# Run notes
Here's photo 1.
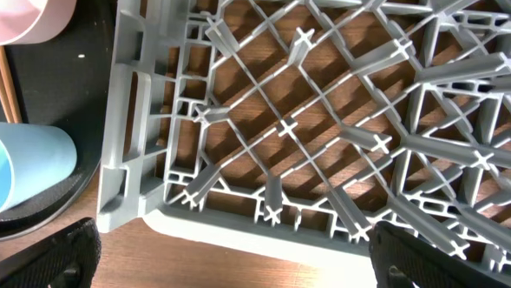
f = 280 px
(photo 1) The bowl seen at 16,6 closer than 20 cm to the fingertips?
No
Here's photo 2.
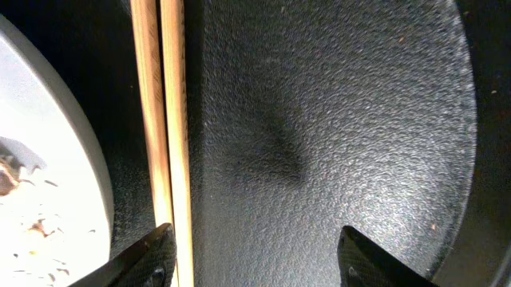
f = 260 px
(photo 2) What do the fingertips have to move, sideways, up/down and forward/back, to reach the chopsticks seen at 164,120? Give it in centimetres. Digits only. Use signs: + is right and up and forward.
[-3.3, 3.9, 1.9]
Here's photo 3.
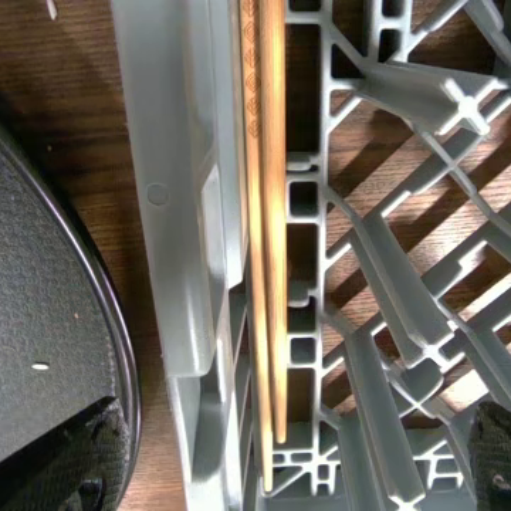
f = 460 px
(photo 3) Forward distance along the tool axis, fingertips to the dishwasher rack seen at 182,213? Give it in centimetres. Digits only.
0.6
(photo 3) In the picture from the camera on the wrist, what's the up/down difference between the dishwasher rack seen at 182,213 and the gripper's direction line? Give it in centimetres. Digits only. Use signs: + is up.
4.3
